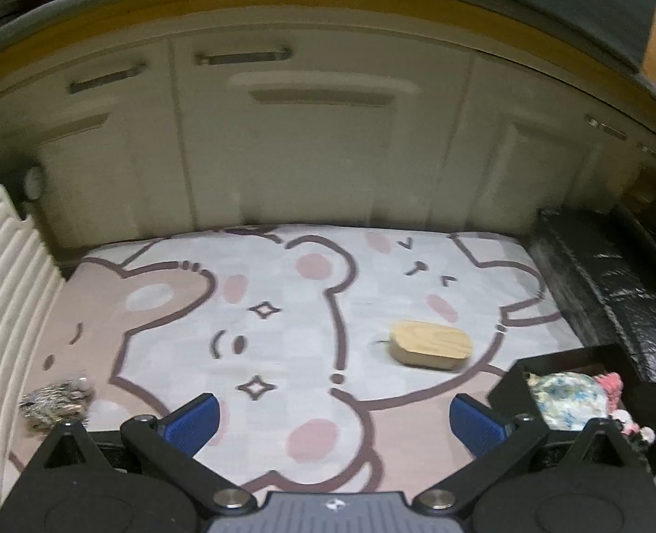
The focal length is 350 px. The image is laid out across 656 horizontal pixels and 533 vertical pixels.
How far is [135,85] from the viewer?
0.324 meters

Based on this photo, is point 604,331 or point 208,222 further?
point 208,222

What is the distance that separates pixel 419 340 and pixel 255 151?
11.78 inches

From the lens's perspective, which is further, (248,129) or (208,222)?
(208,222)

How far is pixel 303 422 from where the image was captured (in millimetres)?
296

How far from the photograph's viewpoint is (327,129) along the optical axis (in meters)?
0.409

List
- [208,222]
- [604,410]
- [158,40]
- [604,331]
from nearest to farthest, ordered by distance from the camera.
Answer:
[604,410] < [158,40] < [604,331] < [208,222]

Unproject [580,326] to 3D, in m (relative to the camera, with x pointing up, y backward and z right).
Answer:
(-0.072, -0.400, 0.360)

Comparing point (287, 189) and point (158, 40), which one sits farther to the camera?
point (287, 189)

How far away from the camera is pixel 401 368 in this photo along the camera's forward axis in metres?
0.349

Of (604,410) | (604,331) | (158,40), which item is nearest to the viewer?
(604,410)

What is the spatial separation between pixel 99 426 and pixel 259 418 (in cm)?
17.1

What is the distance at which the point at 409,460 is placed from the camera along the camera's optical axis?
0.272 m

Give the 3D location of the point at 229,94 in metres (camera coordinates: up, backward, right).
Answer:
(0.203, -0.360, -0.113)

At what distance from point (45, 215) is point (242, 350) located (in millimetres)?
393

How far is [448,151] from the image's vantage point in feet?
1.456

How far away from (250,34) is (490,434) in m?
0.399

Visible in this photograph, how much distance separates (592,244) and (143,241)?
0.682 metres

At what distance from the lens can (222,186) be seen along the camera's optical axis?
0.448 metres

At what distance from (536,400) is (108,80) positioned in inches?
22.00

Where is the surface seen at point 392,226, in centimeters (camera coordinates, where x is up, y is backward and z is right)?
(6.2, -52.8, 9.7)

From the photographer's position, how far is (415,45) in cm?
33.5

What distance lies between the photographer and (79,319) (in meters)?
0.367
